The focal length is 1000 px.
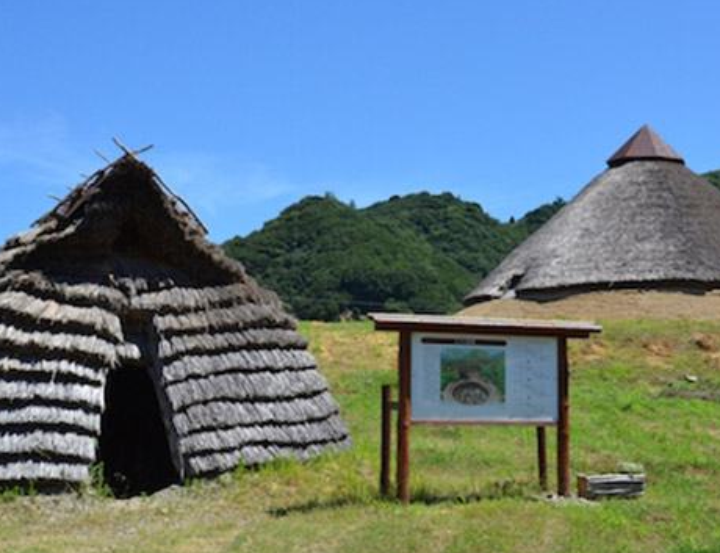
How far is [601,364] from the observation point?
2154 cm

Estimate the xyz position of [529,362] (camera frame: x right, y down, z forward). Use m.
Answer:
(1.75, 0.89, 10.23)

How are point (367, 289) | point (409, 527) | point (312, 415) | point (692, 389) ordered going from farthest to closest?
point (367, 289)
point (692, 389)
point (312, 415)
point (409, 527)

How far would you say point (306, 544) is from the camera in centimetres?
794

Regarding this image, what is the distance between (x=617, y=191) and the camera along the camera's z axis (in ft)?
113

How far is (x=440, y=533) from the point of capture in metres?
8.13

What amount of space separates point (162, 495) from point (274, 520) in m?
1.77

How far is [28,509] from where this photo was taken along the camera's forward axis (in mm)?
9622

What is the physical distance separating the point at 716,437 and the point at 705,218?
19.4 metres

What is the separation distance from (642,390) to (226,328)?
1011cm

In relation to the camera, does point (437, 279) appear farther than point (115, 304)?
Yes

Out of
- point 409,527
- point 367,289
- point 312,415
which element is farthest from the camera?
point 367,289

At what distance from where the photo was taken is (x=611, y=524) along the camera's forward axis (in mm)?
8491

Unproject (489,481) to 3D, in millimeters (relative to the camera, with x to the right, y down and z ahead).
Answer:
(1442, 2290, 11069)

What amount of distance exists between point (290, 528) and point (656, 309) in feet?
72.4

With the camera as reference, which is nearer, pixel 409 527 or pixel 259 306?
pixel 409 527

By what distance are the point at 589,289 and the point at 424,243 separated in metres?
27.4

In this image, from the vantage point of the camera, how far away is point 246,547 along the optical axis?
25.9ft

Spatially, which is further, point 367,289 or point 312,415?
point 367,289

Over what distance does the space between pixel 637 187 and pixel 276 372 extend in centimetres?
2513

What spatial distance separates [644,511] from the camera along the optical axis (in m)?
9.15

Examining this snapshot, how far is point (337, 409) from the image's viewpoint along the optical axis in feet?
41.2

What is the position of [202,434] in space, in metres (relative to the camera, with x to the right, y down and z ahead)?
(-1.72, 1.73, 10.85)
